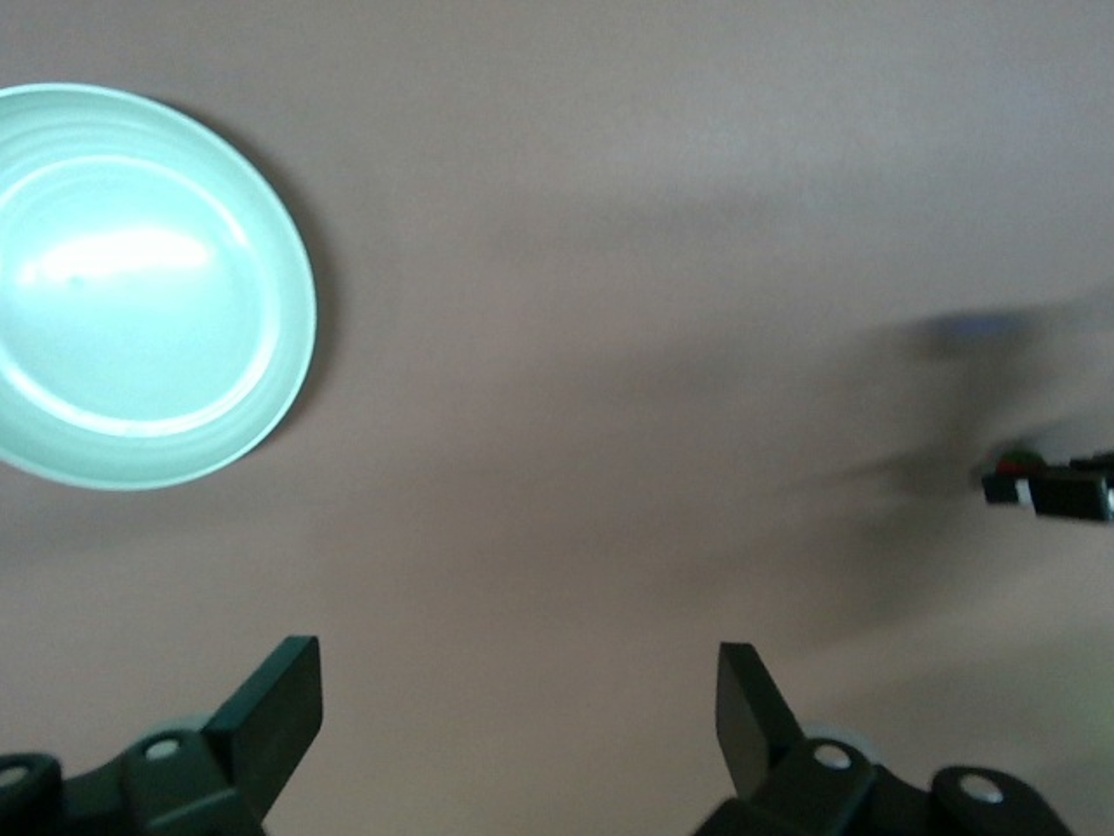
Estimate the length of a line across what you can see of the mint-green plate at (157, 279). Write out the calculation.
Real size ≈ 19.4 cm
Opposite edges: (157, 103), (157, 486)
Size in the image = 486 - 103 = 383 px
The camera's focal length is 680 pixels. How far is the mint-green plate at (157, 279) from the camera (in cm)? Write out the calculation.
Distance from the camera = focal length * real size / size in the image = 680 * 19.4 / 383 = 34.4 cm
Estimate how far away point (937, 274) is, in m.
0.456
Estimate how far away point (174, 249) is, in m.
0.353
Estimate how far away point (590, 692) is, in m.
0.491
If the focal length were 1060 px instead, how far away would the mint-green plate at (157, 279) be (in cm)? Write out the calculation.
Distance from the camera = focal length * real size / size in the image = 1060 * 19.4 / 383 = 53.7 cm
